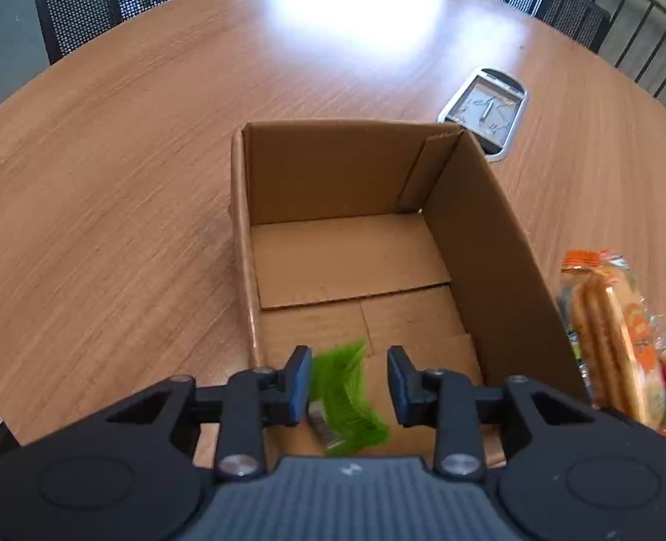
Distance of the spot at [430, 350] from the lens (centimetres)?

25.2 cm

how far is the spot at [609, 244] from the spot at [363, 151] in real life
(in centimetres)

30.8 cm

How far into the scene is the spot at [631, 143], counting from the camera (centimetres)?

46.3 cm

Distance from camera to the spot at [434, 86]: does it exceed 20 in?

no

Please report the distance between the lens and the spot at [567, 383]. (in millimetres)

159 mm

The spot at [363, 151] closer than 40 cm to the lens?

yes

